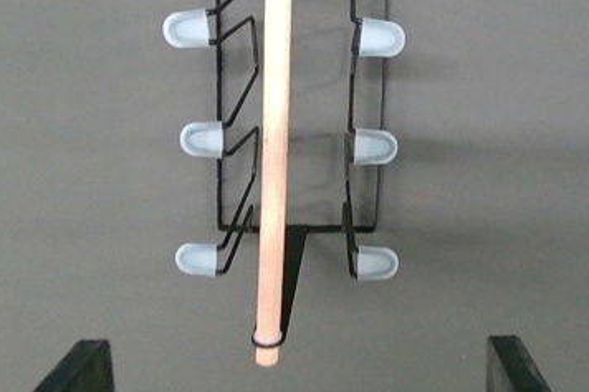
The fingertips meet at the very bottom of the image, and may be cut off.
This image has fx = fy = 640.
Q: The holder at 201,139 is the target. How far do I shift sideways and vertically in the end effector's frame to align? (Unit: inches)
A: It's 2.8 inches to the left and 1.7 inches up in the gripper's frame.
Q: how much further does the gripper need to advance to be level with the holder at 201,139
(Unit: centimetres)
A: Something like 20.3 centimetres.
